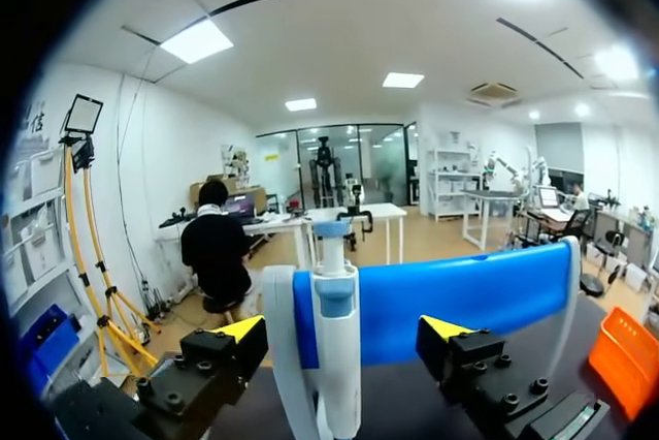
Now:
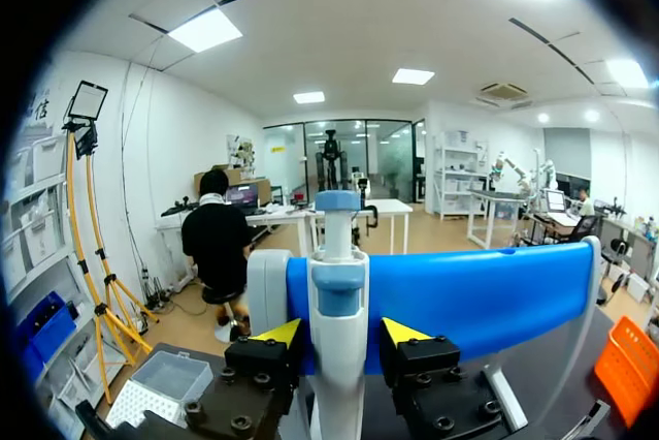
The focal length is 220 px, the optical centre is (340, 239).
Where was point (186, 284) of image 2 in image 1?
[186, 294]
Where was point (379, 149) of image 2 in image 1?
[371, 153]
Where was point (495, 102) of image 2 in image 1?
[486, 102]
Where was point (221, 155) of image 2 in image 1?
[216, 165]
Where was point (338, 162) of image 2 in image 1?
[332, 168]
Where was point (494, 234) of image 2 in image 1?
[489, 233]
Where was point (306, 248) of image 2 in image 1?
[304, 254]
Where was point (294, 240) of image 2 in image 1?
[291, 247]
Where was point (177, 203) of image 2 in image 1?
[174, 215]
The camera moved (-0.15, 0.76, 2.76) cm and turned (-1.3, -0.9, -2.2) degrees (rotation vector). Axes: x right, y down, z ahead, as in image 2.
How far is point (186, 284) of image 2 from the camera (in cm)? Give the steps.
In image 1: (186, 294)
Lens distortion: too large to triangulate
Depth by eye ≈ 200.1 cm
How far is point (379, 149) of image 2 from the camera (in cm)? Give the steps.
In image 1: (371, 153)
Lens distortion: too large to triangulate
Depth by eye ≈ 523.4 cm
